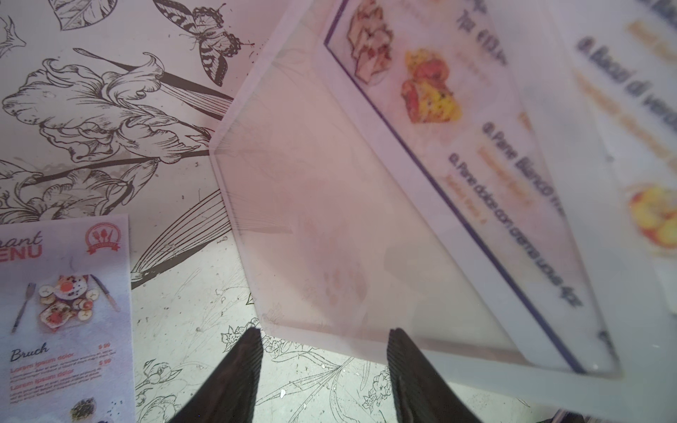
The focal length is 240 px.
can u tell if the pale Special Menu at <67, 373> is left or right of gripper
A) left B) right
A)
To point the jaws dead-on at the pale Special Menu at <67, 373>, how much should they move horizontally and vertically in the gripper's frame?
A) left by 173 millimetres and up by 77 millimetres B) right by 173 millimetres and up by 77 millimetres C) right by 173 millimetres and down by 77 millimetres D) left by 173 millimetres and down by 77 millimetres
D)
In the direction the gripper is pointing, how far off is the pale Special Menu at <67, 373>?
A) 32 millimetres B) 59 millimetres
A)
